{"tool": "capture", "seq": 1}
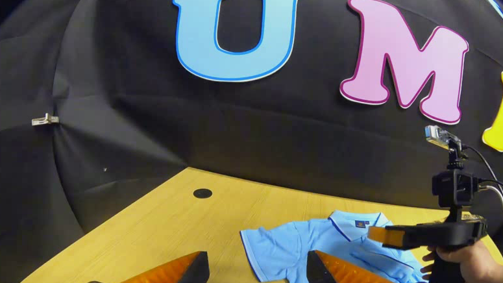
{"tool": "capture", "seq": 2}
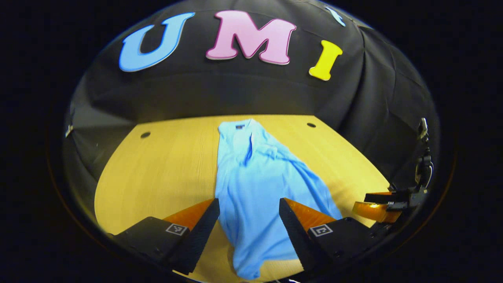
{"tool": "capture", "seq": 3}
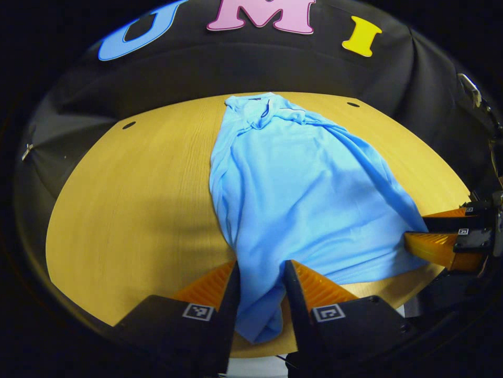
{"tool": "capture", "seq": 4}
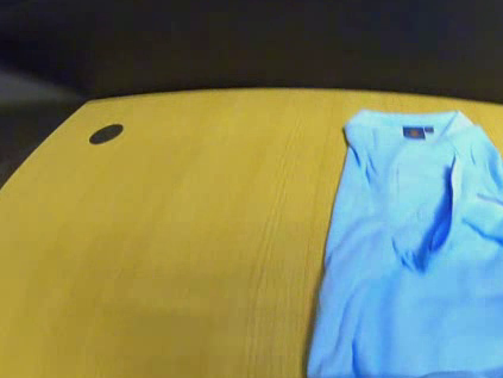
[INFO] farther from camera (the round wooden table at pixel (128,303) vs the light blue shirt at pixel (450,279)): the round wooden table
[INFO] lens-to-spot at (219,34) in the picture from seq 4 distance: 50.3cm
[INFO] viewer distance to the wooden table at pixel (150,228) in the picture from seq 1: 38.6cm
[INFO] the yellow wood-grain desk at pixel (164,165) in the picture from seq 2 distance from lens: 30.4cm
